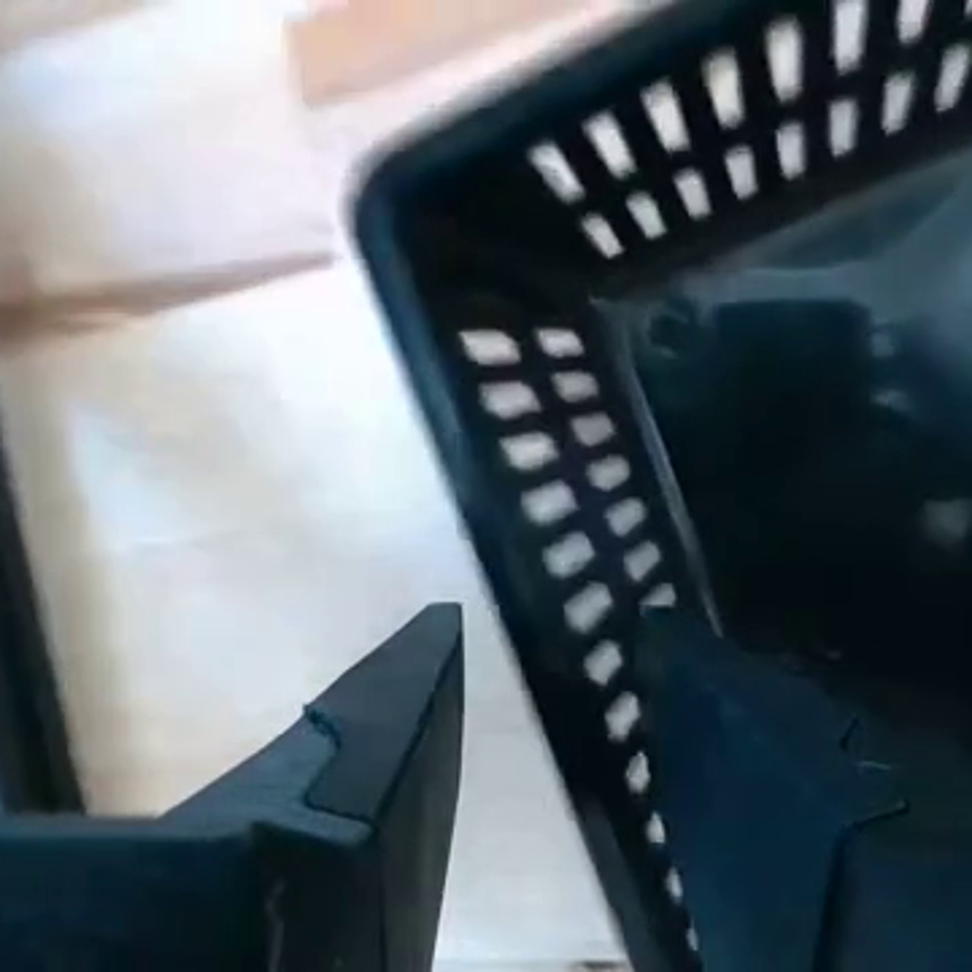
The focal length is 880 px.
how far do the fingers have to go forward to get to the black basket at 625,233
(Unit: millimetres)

41 millimetres.

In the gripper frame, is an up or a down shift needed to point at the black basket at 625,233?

Up.

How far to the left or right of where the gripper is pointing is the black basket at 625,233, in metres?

0.011 metres right.

